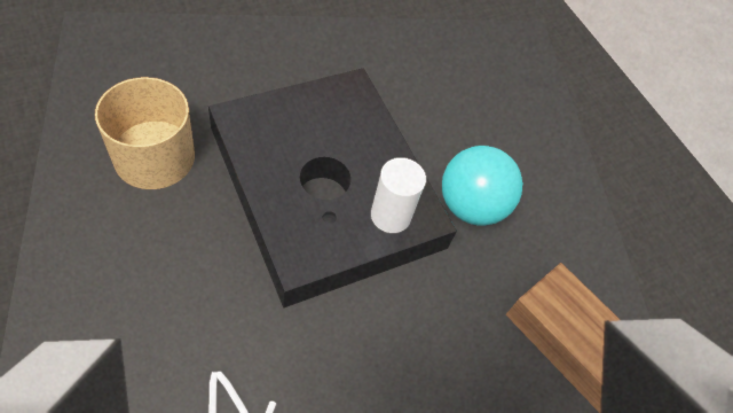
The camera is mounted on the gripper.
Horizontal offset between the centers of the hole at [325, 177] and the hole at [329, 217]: 1.3 inches
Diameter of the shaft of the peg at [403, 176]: 1.1 inches
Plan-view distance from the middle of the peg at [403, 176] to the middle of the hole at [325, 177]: 2.1 inches
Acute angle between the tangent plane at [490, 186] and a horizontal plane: 35 degrees
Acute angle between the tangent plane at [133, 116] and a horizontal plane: 89 degrees
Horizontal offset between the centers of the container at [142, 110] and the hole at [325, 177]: 5.1 inches
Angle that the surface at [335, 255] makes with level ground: 0 degrees
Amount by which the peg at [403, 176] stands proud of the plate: 1.9 inches
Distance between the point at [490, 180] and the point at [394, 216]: 2.9 inches
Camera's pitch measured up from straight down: 32 degrees
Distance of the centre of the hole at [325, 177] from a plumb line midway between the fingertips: 8.7 inches
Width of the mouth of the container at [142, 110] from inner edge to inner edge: 2.3 inches
